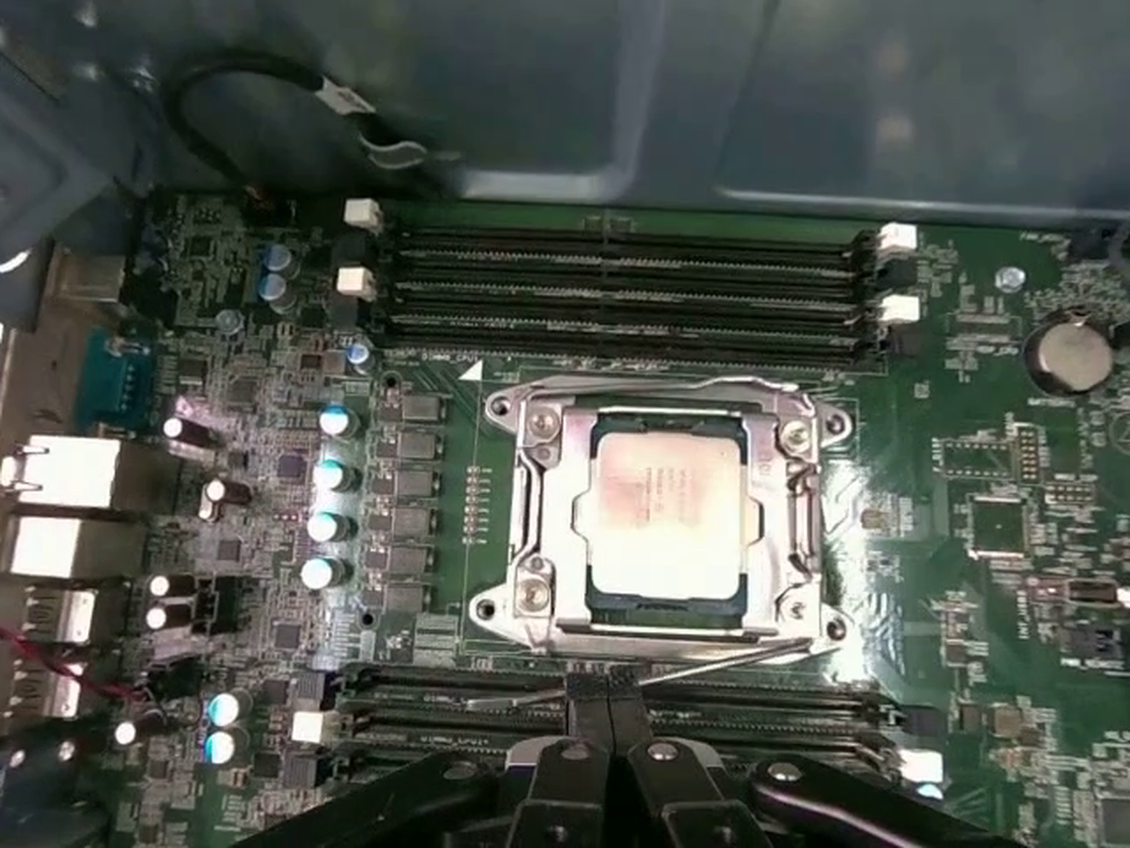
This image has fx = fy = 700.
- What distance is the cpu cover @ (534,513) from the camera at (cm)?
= 18.8
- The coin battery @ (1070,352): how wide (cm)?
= 2.3
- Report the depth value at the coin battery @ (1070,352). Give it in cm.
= 19.4
